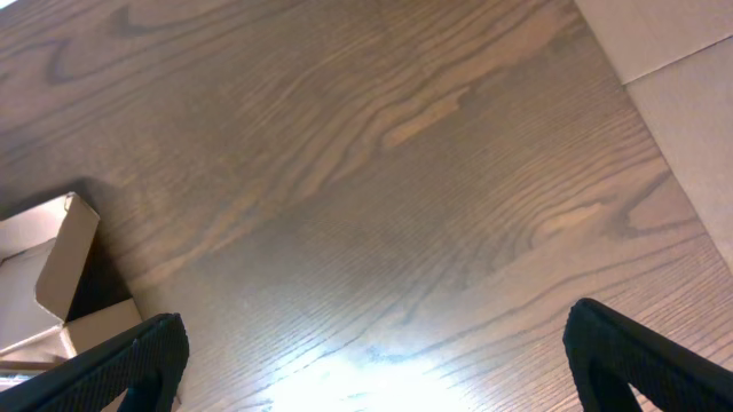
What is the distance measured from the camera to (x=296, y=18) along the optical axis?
413mm

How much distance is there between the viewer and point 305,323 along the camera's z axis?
1.363 feet

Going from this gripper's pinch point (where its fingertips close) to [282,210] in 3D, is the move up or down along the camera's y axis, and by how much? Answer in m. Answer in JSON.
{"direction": "up", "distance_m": 0.029}

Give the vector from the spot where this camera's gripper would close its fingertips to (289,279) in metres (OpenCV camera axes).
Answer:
(-0.082, 0.049, 0.320)

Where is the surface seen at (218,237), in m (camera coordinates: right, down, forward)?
(-0.161, 0.037, 0.413)

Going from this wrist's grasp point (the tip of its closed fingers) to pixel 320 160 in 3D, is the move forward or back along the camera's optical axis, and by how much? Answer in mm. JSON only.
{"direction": "forward", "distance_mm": 320}

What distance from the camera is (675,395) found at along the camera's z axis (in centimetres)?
6.3

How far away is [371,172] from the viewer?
0.416 m

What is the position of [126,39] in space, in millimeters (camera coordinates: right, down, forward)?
(-263, -184, 410)

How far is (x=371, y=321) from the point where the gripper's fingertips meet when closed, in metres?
0.336

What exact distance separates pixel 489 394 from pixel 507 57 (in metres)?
0.383

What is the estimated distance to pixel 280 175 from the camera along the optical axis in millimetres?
414

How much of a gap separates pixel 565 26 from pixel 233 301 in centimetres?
48.7

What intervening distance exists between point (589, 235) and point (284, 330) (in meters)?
0.362

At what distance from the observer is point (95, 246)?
0.411m

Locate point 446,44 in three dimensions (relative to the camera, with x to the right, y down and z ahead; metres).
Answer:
(0.093, -0.181, 0.417)

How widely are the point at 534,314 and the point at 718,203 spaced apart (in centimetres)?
25.0

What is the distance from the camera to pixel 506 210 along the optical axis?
419mm

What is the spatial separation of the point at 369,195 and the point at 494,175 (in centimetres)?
14.3

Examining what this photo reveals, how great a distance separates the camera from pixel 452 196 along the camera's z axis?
0.418m

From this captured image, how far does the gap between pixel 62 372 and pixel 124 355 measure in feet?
0.034

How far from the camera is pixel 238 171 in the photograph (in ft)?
1.356
